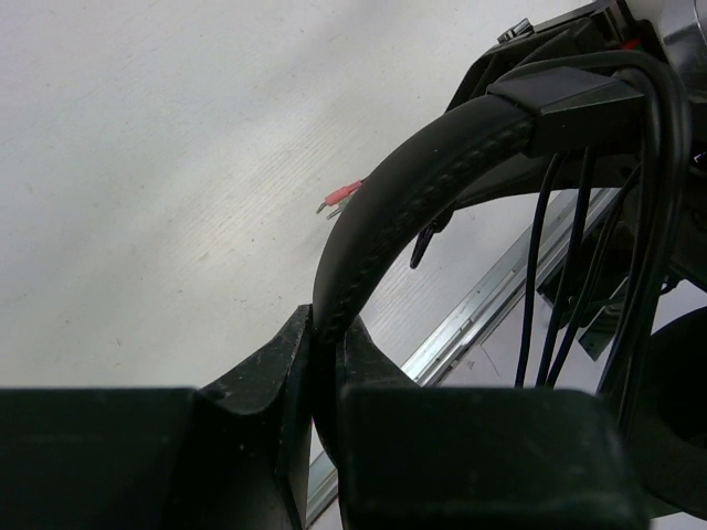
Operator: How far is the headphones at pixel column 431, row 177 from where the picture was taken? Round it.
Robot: Around 9 centimetres
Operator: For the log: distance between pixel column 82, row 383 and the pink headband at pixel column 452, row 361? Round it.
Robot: Pink headband not visible
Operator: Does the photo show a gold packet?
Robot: No
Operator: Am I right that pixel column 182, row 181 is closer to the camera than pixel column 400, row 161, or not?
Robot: No
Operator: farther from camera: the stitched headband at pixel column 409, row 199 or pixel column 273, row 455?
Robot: The stitched headband at pixel column 409, row 199
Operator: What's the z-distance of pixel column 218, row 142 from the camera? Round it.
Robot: Around 40 centimetres
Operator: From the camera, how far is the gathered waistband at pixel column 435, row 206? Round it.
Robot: Gathered waistband not found
